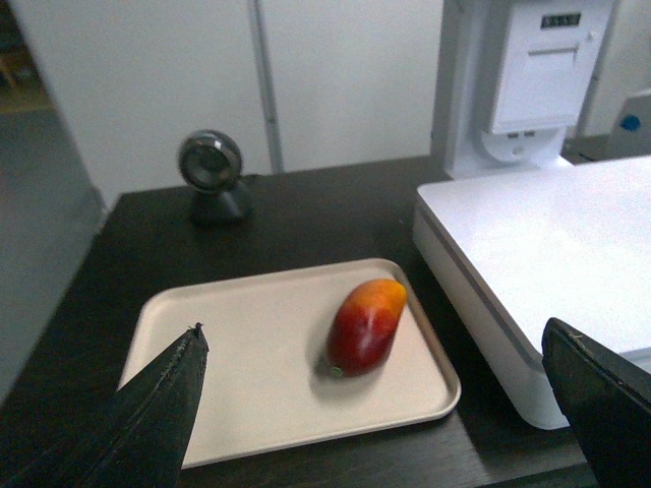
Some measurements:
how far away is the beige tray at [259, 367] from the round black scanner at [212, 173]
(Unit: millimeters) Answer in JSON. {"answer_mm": 316}
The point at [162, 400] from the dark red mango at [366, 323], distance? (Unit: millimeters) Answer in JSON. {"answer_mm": 291}
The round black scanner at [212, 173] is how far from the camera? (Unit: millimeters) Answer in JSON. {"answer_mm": 589}
